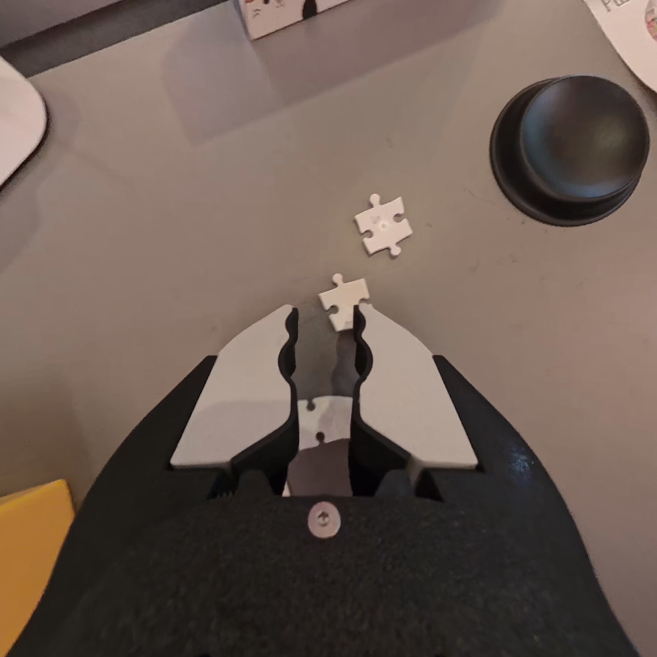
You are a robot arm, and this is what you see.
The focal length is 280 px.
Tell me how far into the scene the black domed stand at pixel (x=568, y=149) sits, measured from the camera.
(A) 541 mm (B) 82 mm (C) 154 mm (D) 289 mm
C
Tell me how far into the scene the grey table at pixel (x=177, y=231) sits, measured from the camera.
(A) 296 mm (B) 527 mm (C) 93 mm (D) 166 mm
D
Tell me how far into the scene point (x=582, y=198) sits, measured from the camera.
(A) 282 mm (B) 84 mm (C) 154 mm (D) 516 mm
C
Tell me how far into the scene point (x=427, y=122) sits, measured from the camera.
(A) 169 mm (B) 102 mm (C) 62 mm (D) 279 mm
A
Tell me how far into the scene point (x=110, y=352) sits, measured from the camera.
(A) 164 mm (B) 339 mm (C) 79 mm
A
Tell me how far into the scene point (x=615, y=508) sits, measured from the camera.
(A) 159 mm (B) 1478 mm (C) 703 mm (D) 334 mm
A
